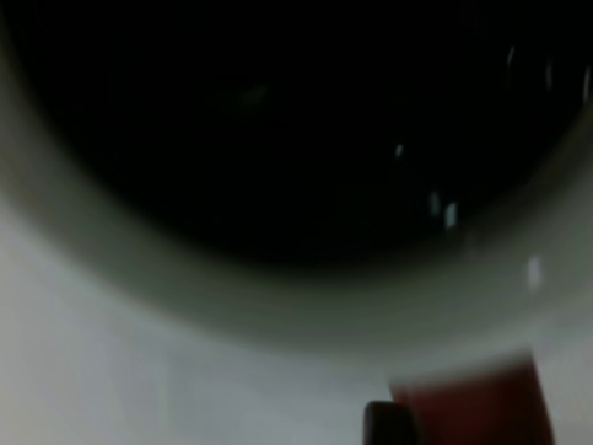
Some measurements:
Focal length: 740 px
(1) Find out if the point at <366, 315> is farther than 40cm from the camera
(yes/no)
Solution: no
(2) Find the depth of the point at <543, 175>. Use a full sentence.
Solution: The distance from the camera to the point at <543, 175> is 16.6cm.
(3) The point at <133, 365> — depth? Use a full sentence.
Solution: From the viewpoint of this photo, the point at <133, 365> is 17.2cm away.
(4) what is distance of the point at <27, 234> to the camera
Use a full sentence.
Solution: Measured from the camera, the point at <27, 234> is 16.3cm away.
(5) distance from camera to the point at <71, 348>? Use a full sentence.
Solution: The point at <71, 348> appears at a camera distance of 17.0cm.
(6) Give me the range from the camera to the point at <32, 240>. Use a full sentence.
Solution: The distance from the camera to the point at <32, 240> comes out to 16.3cm.
